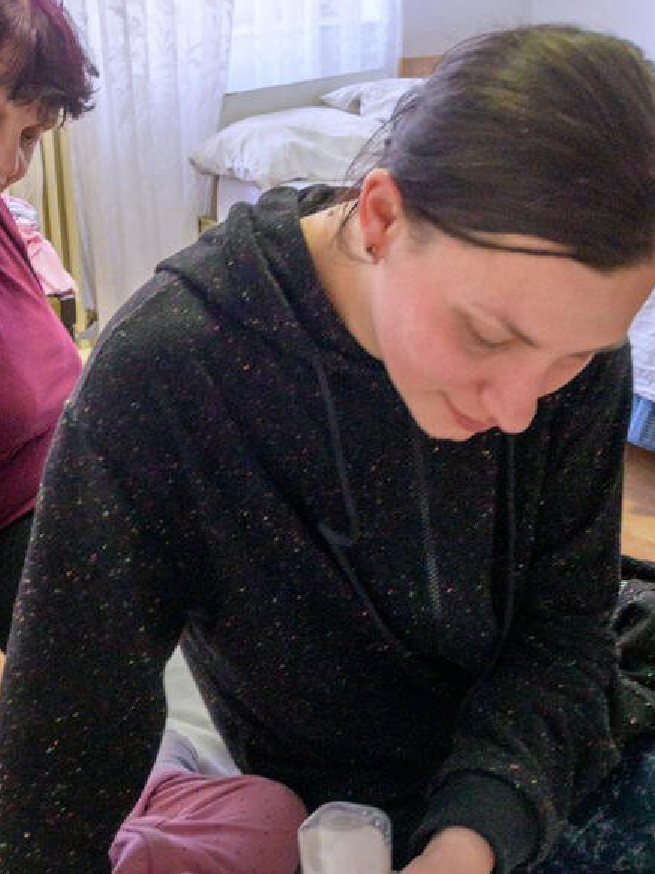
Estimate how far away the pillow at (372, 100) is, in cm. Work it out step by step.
Endpoints: (322, 95), (421, 83)
Physical span ≈ 29.4 cm
Span in pixels = √((421 - 322)² + (95 - 83)²) = 100 px
Focal length ≈ 1340 px
Distance = focal length · physical span / span in pixels = 1340 · 29.4 / 100 = 394.0 cm
